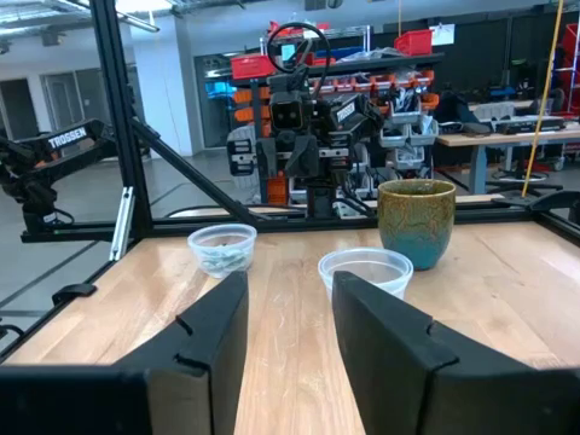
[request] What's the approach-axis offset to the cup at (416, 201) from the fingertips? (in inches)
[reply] 14.5
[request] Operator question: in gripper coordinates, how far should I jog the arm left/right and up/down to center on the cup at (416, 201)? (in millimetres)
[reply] 195 right and 93 down
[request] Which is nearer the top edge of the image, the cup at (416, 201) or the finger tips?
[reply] the cup at (416, 201)
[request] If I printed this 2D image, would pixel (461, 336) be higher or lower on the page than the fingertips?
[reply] lower
